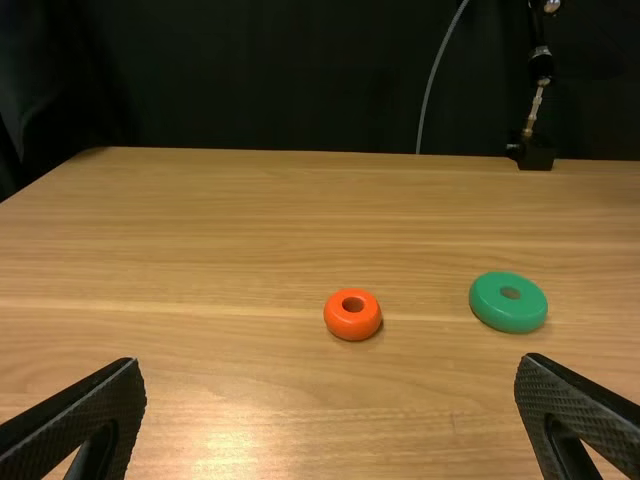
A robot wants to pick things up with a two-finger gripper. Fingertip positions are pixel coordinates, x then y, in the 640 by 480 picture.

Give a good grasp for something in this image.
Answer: [[310, 318], [393, 325]]

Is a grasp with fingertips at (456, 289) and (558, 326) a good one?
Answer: Yes

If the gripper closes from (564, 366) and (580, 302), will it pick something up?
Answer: No

